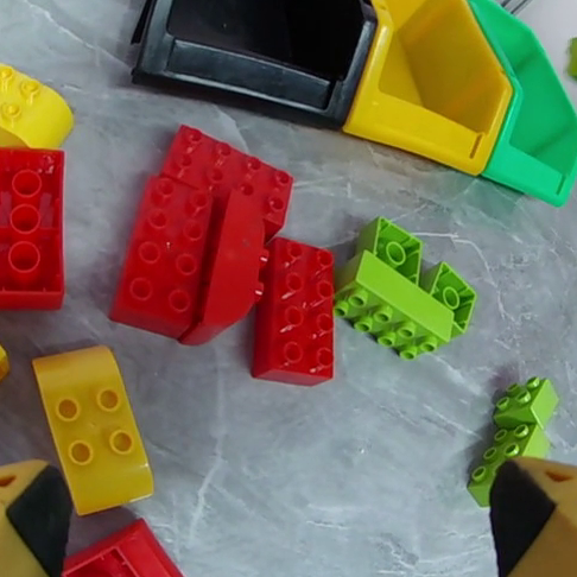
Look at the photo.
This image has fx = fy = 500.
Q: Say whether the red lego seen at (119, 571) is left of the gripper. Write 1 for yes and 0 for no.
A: 1
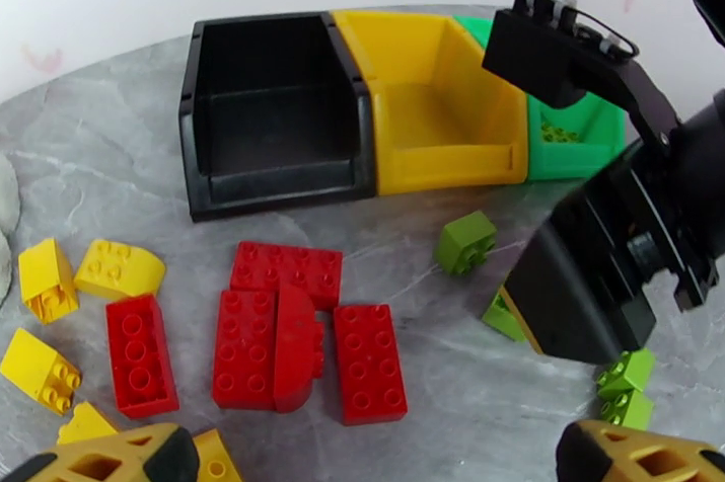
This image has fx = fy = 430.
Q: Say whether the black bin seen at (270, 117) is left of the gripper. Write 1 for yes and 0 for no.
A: 1
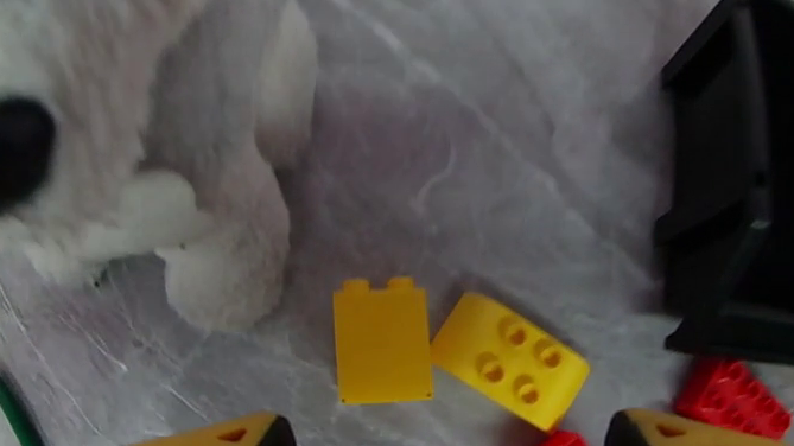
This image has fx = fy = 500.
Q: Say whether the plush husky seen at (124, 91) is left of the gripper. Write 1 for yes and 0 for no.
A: 1
